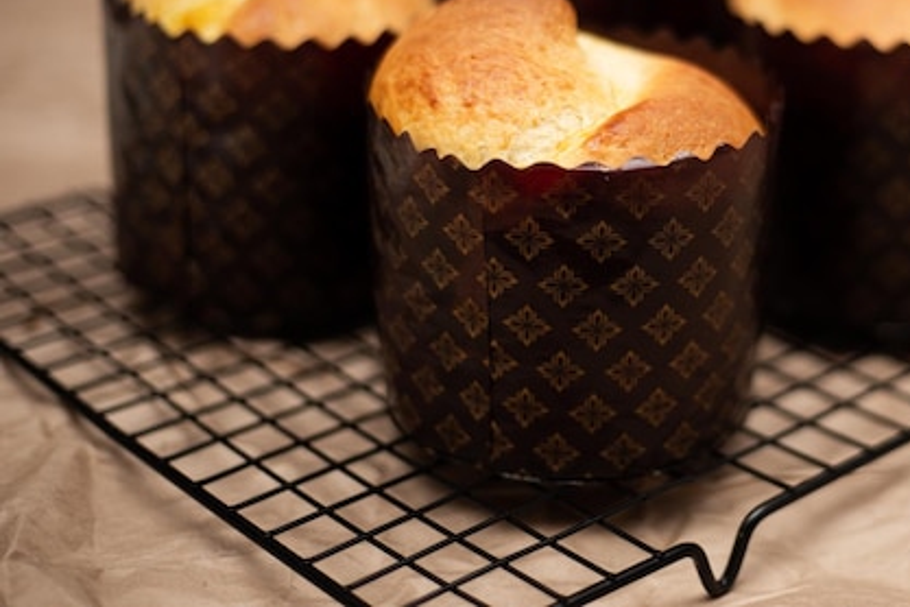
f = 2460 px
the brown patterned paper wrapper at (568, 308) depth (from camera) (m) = 0.445
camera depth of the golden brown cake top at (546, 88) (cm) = 46.0
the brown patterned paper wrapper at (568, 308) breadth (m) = 0.069
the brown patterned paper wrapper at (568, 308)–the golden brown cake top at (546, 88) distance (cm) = 4.3
